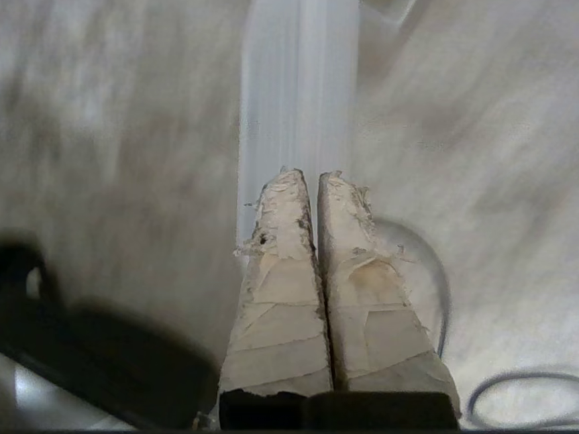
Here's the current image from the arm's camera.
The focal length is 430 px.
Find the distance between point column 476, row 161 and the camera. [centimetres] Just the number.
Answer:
49.0
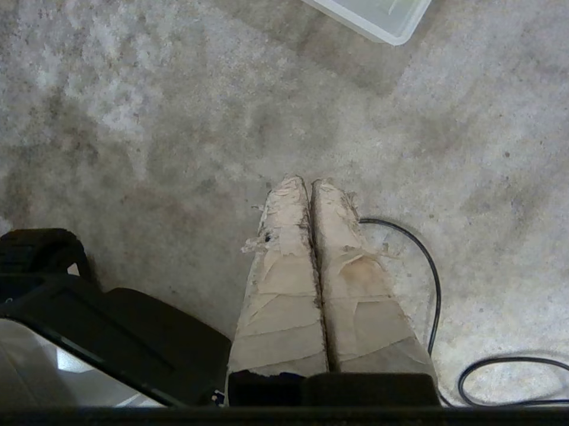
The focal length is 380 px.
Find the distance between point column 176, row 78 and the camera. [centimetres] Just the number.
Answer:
46.1
